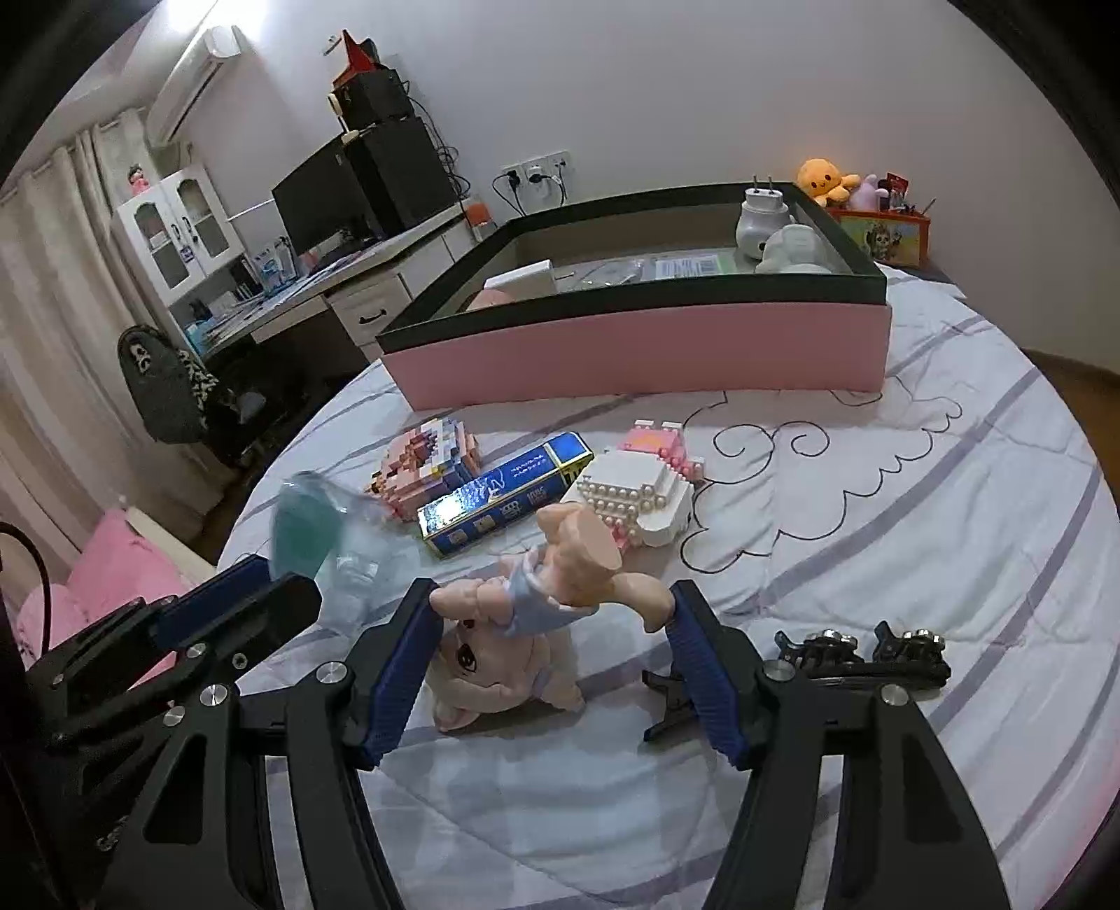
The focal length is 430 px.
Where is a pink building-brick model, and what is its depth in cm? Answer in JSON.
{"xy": [639, 484], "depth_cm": 13.4}
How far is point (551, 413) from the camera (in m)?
0.21
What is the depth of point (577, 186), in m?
1.11
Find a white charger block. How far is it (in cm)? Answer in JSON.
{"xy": [526, 282], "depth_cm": 26.3}
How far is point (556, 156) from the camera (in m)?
1.05
